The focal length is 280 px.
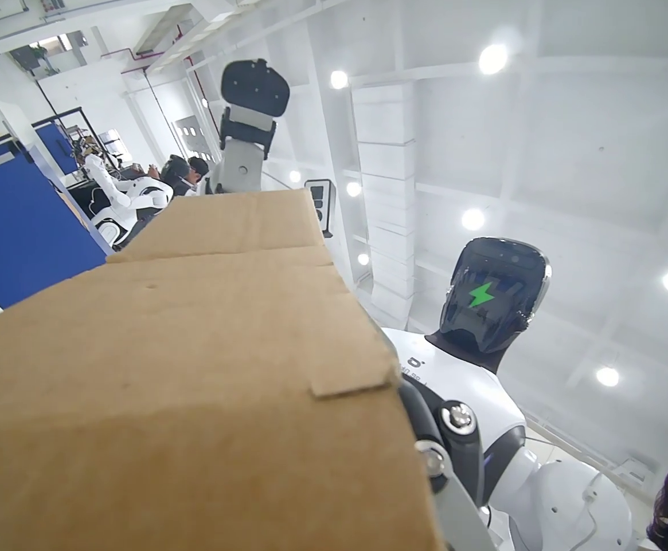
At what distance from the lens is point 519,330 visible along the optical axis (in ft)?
1.602

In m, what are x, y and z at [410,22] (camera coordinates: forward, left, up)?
(3.928, -1.137, 3.745)

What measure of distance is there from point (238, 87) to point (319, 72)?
607.9cm

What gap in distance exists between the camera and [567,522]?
0.282 meters

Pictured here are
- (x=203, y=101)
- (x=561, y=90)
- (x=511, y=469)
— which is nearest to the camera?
(x=511, y=469)

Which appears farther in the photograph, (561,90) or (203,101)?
(203,101)

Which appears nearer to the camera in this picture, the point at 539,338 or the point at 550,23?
the point at 550,23

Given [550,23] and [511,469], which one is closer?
[511,469]

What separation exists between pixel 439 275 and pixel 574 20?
4402mm

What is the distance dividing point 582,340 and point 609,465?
2.944 meters

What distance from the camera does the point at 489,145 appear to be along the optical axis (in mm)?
4181

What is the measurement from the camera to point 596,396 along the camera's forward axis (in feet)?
15.216

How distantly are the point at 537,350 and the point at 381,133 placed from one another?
16.169 ft

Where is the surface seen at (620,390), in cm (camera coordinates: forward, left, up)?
(429.1, -477.4, -190.5)

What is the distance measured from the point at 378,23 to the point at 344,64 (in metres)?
0.880

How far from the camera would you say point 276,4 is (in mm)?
4893

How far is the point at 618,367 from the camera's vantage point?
4.192 meters

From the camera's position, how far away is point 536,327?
4.897m

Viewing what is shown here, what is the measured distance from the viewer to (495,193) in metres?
4.488

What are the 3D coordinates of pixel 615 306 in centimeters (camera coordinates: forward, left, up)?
(392.5, -418.4, -44.9)

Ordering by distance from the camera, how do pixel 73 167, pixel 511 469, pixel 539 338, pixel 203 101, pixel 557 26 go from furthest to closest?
pixel 203 101 → pixel 539 338 → pixel 557 26 → pixel 73 167 → pixel 511 469

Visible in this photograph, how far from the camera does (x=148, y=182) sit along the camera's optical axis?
202.3 centimetres

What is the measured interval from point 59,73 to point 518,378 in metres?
12.524
